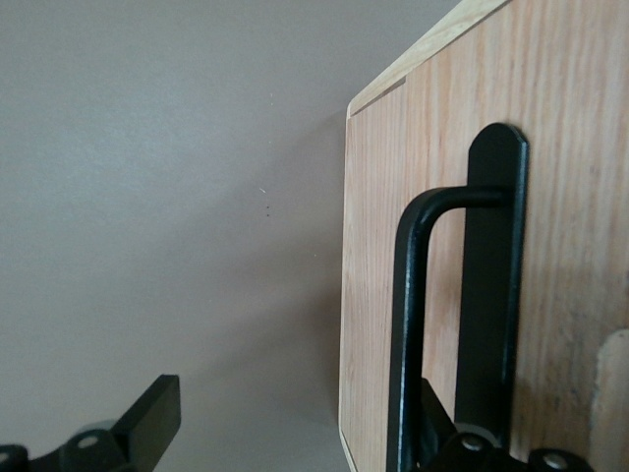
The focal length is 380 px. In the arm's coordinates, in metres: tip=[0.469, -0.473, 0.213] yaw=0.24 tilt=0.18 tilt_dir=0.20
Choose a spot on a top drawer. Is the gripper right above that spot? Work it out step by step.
Top drawer: at (373, 295)
Going straight down, the gripper lands at: (265, 259)
Error right in the image ≈ 0.073 m
Error up in the image ≈ -0.006 m
Image right, in the arm's axes = (cos(yaw), sin(yaw)) = (cos(0.24), sin(0.24)) = (0.971, 0.238)
Image up, in the arm's axes = (-sin(yaw), cos(yaw)) = (-0.238, 0.971)
Move = error right × image right + error up × image up = 0.073 × (0.971, 0.238) + (-0.006) × (-0.238, 0.971) = (0.072, 0.012) m
Target = tip + move = (0.469, -0.473) + (0.072, 0.012) = (0.541, -0.461) m
Distance to move = √(0.072² + 0.012²) = 0.073 m
Lined up (within 0.02 m)? 0.073 ≥ 0.02, so no
